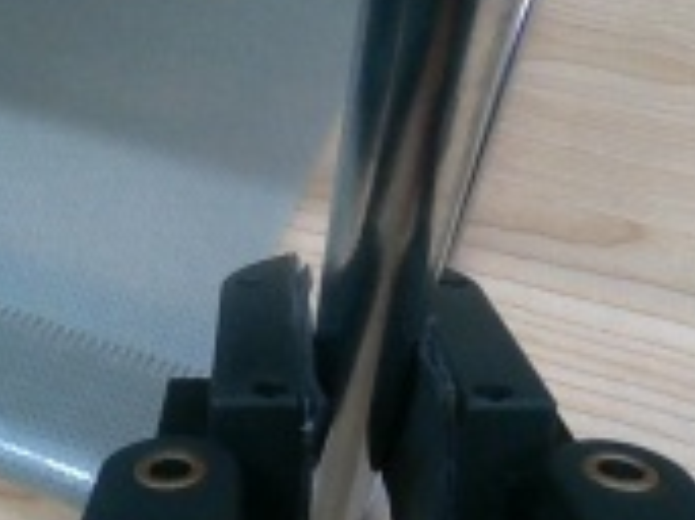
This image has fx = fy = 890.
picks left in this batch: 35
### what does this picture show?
A close view of black gripper jaws around a shiny metal bar, over a light wood surface and a grey-blue textured material.

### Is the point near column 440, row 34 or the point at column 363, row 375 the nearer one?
The point near column 440, row 34

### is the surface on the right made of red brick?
No, it's light wood grain.

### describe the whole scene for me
Two black gripper jaws reach in from the bottom edge, on either side of a shiny, reflective metal bar or tube. Behind them is a light wood-grain surface, with a grey-blue textured sheet or fabric on the left. The image is fairly blurry.

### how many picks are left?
35 picks

